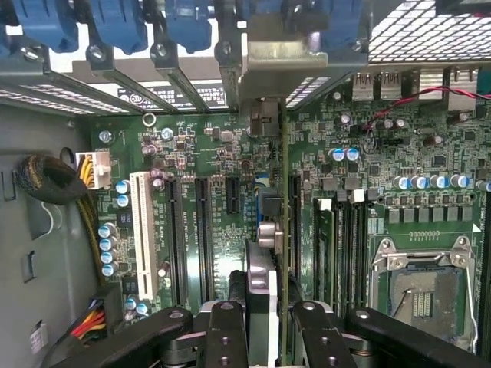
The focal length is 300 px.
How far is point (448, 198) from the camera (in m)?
0.210
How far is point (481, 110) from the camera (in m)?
0.204
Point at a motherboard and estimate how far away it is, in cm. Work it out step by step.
Position in the image: (386, 195)
Endpoints: (98, 195), (483, 227)
Apparent size = √((483 − 98)² + (227 − 195)²) = 386 px
Physical size ≈ 27.3 cm
Distance = focal length × physical size ÷ apparent size = 300 × 27.3 ÷ 386 = 21.2 cm
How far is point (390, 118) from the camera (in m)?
0.204
